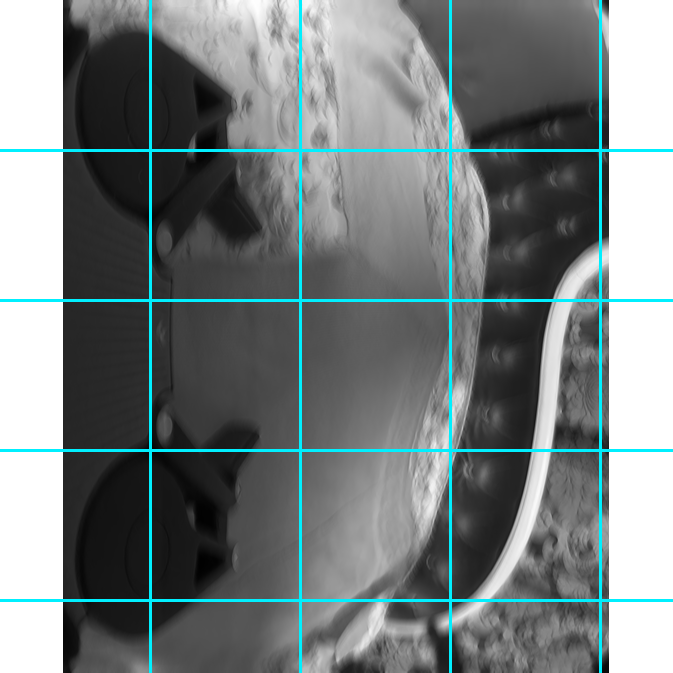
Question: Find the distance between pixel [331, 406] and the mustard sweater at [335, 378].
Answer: 1.9 cm

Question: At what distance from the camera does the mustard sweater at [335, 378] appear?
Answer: 20.1 cm

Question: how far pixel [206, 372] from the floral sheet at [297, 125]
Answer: 14.0 cm

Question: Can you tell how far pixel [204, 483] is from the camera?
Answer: 7.4 cm

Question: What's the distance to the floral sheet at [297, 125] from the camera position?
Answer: 14.9 cm

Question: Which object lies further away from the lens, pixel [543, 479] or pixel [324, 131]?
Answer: Pixel [543, 479]

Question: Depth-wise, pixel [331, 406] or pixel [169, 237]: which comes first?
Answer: Pixel [169, 237]

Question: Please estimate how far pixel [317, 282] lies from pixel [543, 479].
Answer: 51.5 cm

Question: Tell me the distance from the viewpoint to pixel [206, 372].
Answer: 12.7 cm

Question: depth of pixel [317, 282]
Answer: 17.6 cm

